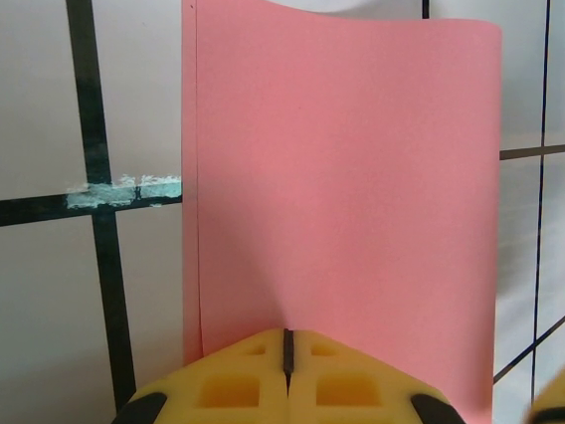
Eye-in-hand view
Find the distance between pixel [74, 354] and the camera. 0.068 m
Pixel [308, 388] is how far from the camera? 0.066 m
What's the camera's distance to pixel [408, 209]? 0.113 m
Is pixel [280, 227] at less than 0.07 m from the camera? nope
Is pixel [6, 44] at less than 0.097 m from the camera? yep
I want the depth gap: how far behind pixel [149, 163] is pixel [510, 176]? 0.096 m
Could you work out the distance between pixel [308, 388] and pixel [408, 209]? 0.064 m
